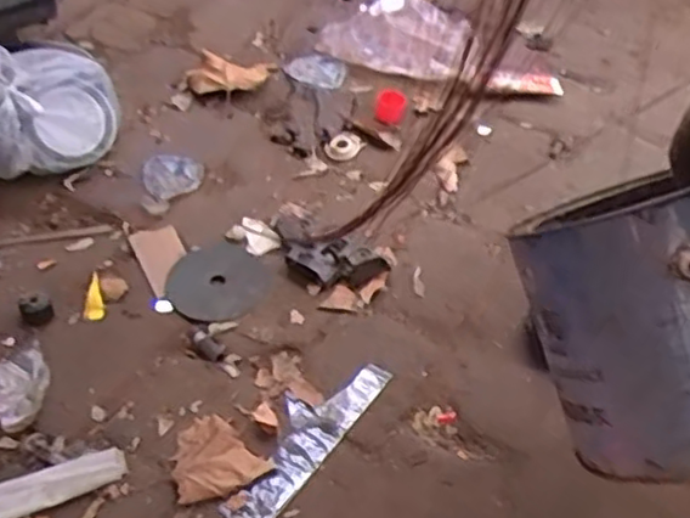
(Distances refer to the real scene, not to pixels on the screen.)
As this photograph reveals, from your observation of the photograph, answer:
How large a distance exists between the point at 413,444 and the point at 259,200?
344 millimetres

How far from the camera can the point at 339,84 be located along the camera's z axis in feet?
3.456

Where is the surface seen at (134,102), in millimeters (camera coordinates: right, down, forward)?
(-259, -192, 1010)

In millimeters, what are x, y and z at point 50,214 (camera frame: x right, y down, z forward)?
(-307, -45, 857)

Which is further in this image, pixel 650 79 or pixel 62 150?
pixel 650 79

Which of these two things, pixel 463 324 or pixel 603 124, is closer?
pixel 463 324

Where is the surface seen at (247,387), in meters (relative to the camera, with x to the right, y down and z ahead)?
(-0.089, 0.118, 0.727)

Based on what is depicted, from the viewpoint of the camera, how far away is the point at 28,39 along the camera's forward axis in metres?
1.048

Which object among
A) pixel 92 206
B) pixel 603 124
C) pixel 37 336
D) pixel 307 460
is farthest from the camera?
pixel 603 124

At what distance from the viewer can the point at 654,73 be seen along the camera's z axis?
3.619 feet

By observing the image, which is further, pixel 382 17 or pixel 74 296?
pixel 382 17

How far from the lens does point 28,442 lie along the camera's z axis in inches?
26.40

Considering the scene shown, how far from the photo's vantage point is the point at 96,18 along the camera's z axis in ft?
3.799

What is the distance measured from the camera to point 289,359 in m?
0.751

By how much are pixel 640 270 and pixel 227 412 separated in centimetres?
41.3

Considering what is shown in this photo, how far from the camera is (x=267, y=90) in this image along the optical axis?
1.041 meters

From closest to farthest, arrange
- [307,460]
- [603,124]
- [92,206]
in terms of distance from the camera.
[307,460] < [92,206] < [603,124]

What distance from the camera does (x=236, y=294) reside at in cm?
80.5

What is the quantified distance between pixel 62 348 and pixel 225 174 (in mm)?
283

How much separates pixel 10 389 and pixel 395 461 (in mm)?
334

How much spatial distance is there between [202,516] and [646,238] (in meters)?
0.422

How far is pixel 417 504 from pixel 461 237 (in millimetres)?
330

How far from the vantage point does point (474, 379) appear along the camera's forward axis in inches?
29.22
